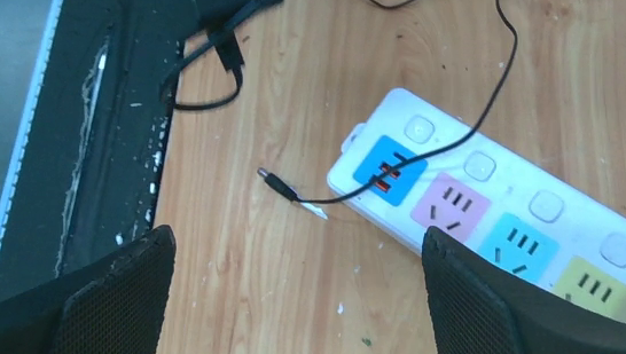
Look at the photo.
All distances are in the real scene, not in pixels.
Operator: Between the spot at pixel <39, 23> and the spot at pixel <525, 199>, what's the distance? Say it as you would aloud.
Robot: Forty-one centimetres.
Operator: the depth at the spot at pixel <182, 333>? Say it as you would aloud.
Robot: Thirty-two centimetres.
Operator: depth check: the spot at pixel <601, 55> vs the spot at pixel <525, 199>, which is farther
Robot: The spot at pixel <601, 55>.
